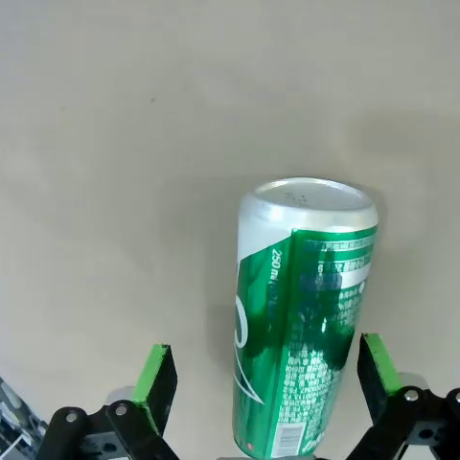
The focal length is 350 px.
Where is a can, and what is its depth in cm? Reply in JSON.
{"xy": [307, 235], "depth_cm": 10.7}
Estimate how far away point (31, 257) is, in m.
0.226
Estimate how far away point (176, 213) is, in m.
0.180
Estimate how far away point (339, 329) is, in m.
0.119
